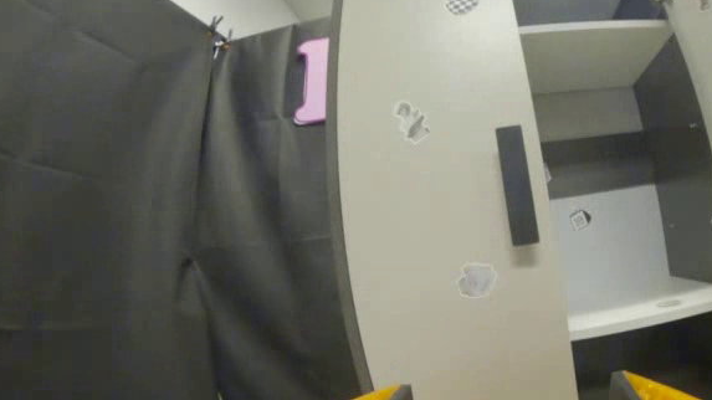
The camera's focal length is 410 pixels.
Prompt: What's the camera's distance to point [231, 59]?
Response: Estimated at 1307 mm.

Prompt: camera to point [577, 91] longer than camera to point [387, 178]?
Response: Yes

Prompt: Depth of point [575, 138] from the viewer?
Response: That's 688 mm.

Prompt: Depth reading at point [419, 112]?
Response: Maybe 498 mm.

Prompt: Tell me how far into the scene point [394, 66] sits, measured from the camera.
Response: About 523 mm.

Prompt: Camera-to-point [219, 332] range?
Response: I'd estimate 1117 mm.

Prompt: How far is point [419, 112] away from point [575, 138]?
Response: Approximately 398 mm.

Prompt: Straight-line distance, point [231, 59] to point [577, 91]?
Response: ~1143 mm

